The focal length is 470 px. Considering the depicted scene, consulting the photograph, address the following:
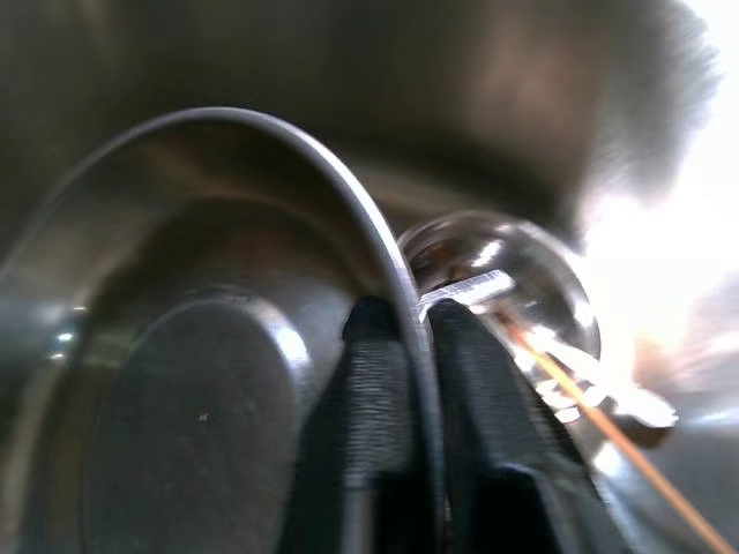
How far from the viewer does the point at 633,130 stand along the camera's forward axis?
29.0cm

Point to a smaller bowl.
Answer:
(547, 281)

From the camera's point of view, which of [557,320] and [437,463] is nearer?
[437,463]

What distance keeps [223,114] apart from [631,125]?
264 mm

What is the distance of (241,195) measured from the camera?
0.479 ft

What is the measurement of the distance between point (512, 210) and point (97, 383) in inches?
12.26

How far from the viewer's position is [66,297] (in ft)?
0.576

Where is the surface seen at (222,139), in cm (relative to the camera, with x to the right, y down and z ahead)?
(-4.2, -3.9, 13.4)

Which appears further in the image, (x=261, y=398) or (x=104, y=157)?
(x=104, y=157)

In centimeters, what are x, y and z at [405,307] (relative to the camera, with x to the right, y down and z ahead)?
(0.6, 0.6, 8.1)

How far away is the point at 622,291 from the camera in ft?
1.065

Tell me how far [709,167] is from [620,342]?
121 millimetres

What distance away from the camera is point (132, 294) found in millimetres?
174

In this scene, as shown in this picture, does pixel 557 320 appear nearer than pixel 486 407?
No

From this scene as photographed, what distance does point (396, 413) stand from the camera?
0.064m

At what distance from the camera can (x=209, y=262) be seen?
0.158 meters

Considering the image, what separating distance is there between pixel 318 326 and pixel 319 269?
16 millimetres

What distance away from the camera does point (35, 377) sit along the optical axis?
0.173 meters
